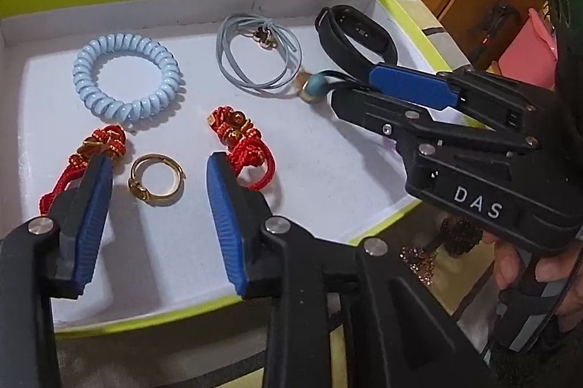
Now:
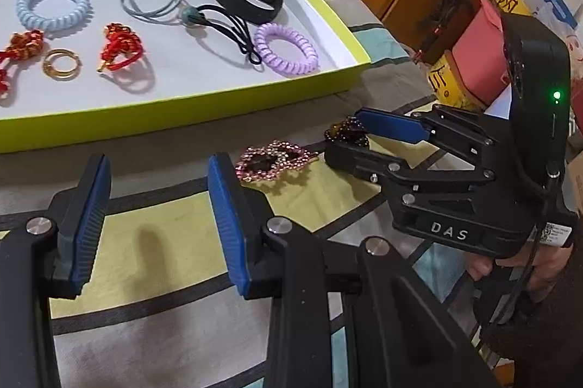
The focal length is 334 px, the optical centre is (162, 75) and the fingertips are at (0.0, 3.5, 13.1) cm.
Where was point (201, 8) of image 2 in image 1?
[325, 76]
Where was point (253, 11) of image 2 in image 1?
[369, 69]
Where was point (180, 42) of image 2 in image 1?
[308, 130]
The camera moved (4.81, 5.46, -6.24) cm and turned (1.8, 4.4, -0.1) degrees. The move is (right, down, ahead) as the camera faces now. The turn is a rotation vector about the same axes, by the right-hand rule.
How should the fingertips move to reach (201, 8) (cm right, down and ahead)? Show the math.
Same point in image 1: (325, 76)
Lens distortion: too large to triangulate
Depth by eye ≈ 24.8 cm
Right of the camera ≈ 3.0 cm
Down from the camera ≈ -5.1 cm
From the fingertips = (right, down, depth) − fingertips = (3.0, -5.1, 24.8) − (0.0, 3.5, 13.1) = (3.0, -8.6, 11.7) cm
Between the fingers? no
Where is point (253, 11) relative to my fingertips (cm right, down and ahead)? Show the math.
Same point in image 1: (369, 69)
Lens distortion: too large to triangulate
Depth by eye ≈ 25.5 cm
Right of the camera ≈ 7.2 cm
Down from the camera ≈ -5.1 cm
From the fingertips = (right, down, depth) − fingertips = (7.2, -5.1, 25.5) − (0.0, 3.5, 13.1) = (7.2, -8.6, 12.4) cm
Between the fingers? no
